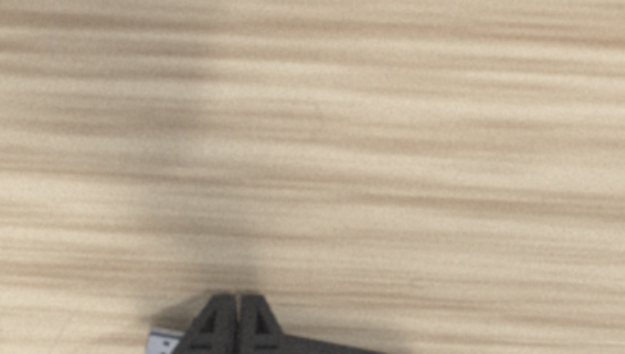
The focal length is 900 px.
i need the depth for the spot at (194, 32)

11.3 cm

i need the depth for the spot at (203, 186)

13.3 cm

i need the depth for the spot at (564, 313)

15.1 cm

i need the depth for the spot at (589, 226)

13.6 cm

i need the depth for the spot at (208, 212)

13.7 cm

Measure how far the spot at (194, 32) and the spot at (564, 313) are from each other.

8.0 cm

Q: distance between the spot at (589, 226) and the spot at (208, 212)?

5.8 cm

